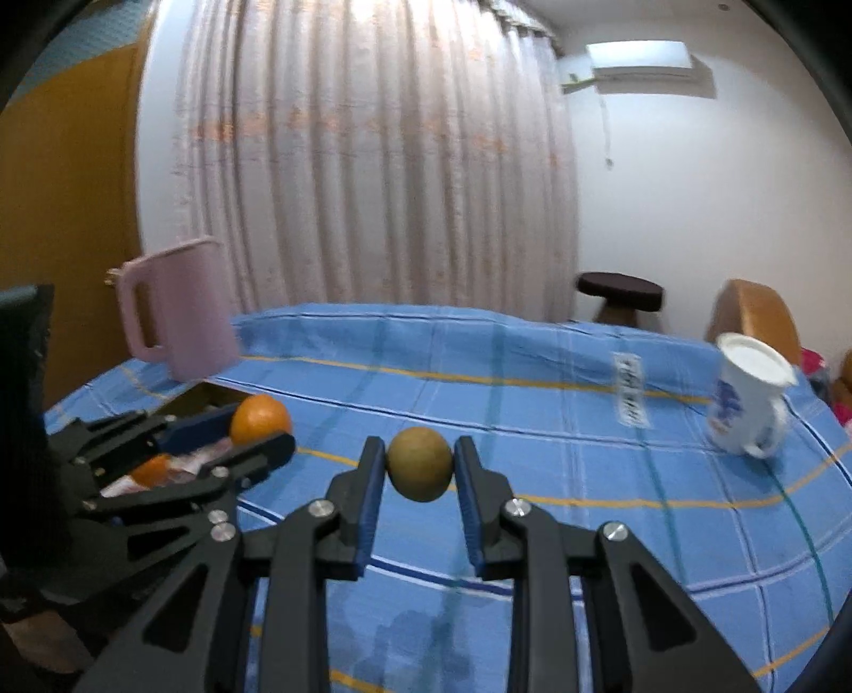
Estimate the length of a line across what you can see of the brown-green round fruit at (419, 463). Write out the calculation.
Real span ≈ 2.8 cm
Endpoints: (419, 426), (419, 502)
Span in the image = 502 − 426 = 76 px
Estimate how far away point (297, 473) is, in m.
0.25
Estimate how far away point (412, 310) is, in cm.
44.1
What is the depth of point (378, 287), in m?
1.34
